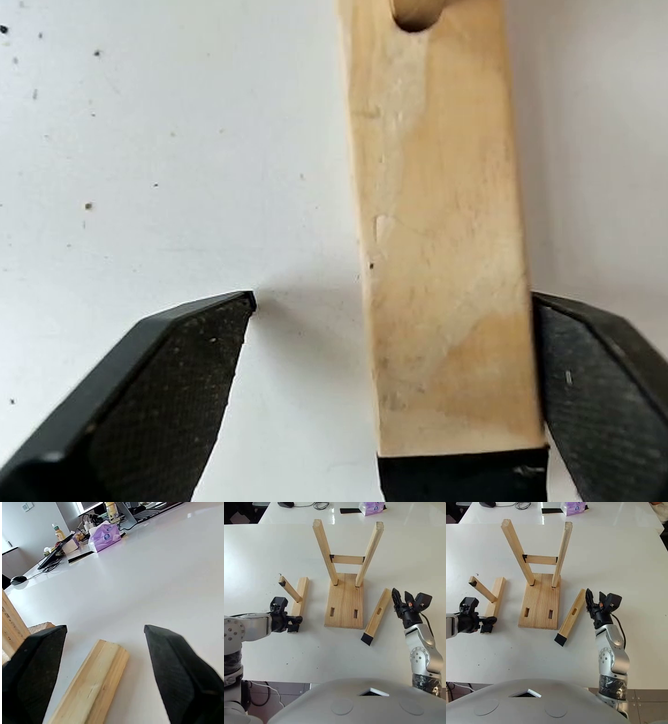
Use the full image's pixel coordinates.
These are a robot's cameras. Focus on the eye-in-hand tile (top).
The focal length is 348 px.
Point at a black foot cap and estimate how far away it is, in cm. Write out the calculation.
Position in the image: (461, 490)
Edges: (383, 493), (545, 489)
Span in the image = √((545 − 383)² + (493 − 489)²) = 162 px
Actual span ≈ 3.7 cm
Depth = focal length × actual span / span in the image = 348 × 3.7 / 162 = 7.9 cm
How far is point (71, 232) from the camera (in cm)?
10.3
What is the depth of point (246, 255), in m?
0.103
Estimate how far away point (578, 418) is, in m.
0.069
